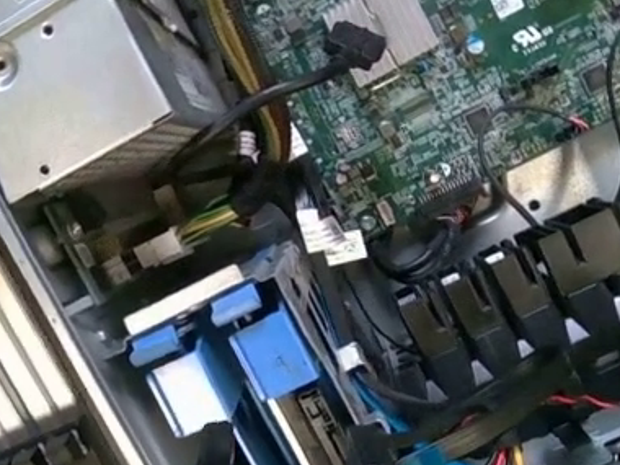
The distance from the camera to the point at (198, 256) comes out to 29.9cm.
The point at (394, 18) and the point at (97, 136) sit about 18.3cm from each other.
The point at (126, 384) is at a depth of 22.5cm.
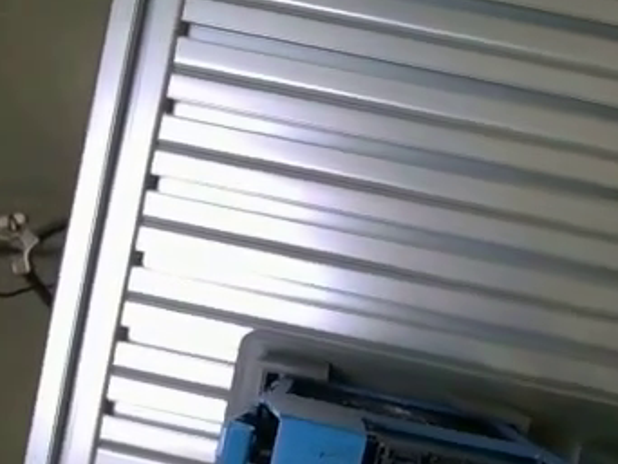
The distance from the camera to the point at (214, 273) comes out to 37.2cm.
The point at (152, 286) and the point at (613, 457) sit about 24.4cm from each other.
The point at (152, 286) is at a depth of 37.2cm.
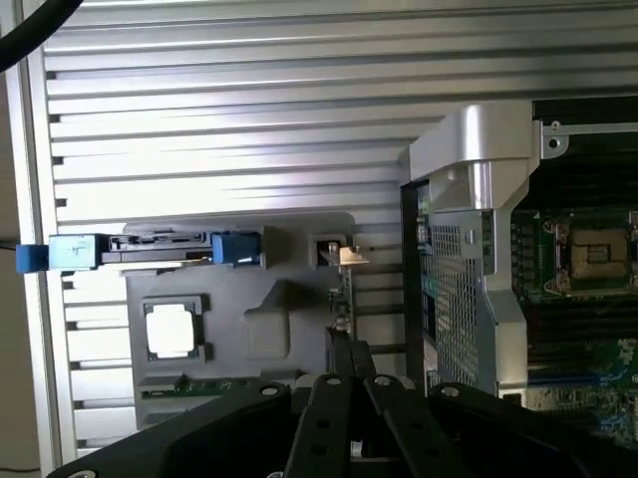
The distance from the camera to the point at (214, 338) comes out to 37.3cm.
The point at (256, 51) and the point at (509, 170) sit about 26.9cm from each other.
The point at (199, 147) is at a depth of 37.3cm.
